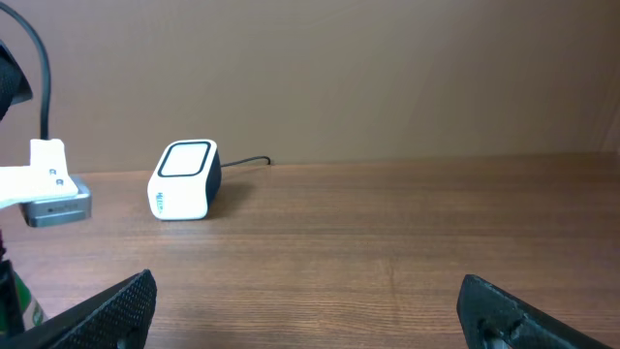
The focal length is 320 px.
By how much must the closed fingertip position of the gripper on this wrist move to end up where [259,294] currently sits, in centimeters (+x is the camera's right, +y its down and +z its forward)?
(-5.1, 9.4, 23.9)

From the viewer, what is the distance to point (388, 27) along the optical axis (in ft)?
1.689

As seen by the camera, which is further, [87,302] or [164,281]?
[164,281]

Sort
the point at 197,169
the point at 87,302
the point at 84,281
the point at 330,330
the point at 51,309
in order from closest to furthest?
the point at 87,302, the point at 330,330, the point at 51,309, the point at 84,281, the point at 197,169

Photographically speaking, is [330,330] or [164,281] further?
[164,281]

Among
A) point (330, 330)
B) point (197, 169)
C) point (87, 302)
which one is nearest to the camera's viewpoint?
point (87, 302)

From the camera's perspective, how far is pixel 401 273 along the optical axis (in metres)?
0.347

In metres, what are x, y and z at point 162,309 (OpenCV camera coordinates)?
(-0.150, 0.141, 0.323)

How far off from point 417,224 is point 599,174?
0.352m

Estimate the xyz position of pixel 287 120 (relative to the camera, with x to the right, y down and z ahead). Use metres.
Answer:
(-0.038, -0.100, 0.597)

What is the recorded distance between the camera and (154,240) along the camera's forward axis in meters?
0.433

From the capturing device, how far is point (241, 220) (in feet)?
1.526

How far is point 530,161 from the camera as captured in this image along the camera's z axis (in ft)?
1.870

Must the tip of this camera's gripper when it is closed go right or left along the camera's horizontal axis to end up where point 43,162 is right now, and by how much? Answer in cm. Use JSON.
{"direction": "left", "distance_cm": 20.3}

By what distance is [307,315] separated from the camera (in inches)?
12.04

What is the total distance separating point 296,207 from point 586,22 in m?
0.544

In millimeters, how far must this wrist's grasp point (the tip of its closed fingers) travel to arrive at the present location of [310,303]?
243

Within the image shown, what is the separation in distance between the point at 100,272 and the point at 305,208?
278mm

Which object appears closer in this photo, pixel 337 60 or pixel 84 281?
pixel 84 281

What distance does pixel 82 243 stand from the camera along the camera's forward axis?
438mm

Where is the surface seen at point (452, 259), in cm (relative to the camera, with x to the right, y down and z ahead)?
(16.9, 9.9, 36.2)

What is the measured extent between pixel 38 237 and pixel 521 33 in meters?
0.814

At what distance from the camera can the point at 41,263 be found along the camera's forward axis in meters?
0.407

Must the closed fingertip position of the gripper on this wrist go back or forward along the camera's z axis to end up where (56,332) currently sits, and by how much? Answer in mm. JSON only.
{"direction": "back", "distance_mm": 35}

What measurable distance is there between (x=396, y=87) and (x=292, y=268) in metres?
0.369

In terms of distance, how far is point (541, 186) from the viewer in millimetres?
492

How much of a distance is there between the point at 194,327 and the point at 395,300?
200mm
